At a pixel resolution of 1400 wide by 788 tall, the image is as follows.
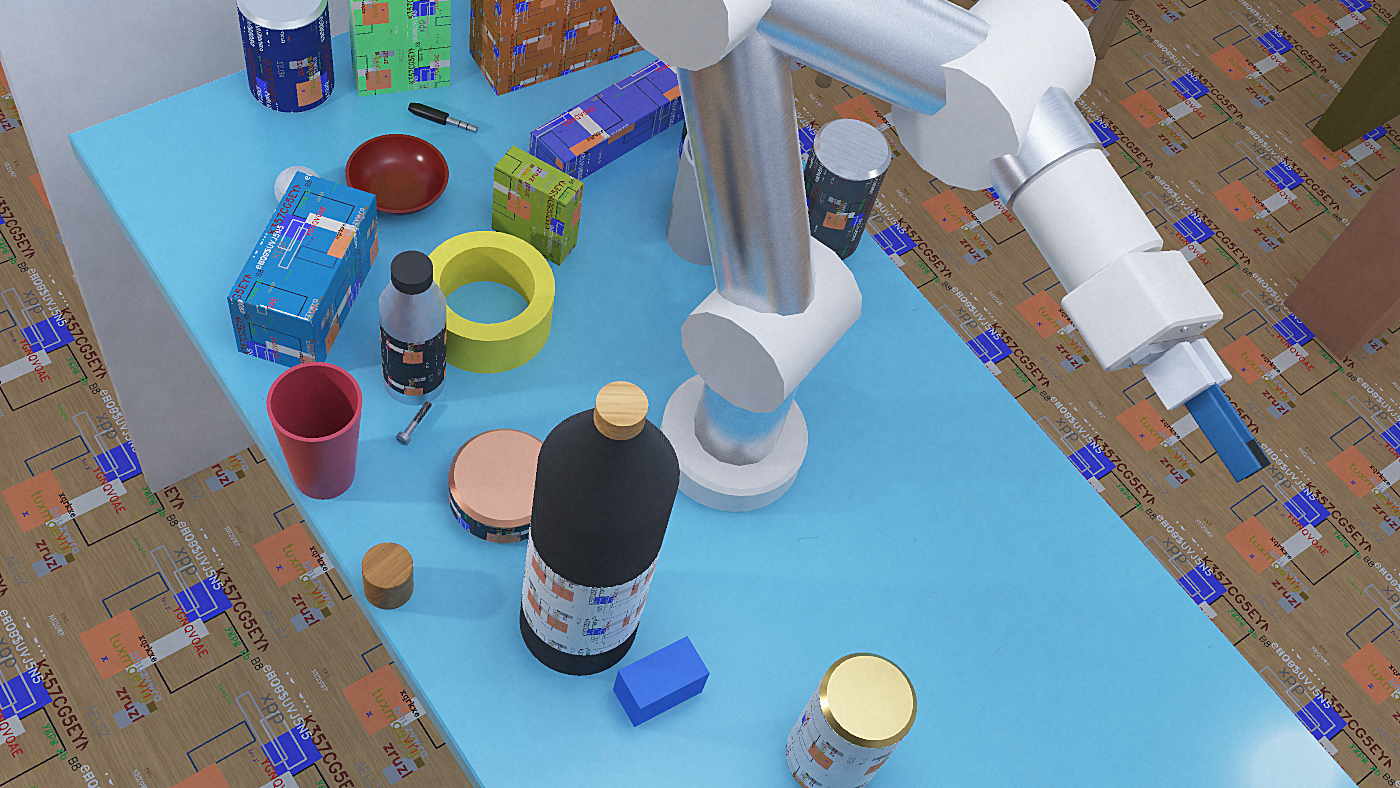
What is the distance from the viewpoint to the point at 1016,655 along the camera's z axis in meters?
1.152

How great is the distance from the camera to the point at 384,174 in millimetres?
1300

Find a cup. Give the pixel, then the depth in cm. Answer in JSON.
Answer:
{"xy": [317, 414], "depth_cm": 111.9}

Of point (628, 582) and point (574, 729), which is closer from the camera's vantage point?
point (628, 582)

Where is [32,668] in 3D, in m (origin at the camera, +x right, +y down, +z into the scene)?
(-0.832, 0.342, 1.867)

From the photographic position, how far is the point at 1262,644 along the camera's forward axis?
214.3 cm

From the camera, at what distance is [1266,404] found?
2372mm

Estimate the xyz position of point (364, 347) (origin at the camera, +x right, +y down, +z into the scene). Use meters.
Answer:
(-0.271, -0.038, 1.210)

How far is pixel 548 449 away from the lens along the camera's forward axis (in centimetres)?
90.8

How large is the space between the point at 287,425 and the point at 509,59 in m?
0.421

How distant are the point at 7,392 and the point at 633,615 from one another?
1377mm

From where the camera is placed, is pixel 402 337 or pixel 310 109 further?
pixel 310 109

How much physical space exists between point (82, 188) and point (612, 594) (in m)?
0.840

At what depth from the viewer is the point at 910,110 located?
91.5 cm

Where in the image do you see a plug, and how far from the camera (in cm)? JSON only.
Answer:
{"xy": [439, 117], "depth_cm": 133.5}

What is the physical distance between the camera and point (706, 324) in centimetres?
102.0

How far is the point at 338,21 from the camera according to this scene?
5.044ft

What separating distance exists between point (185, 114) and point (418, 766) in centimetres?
91.3
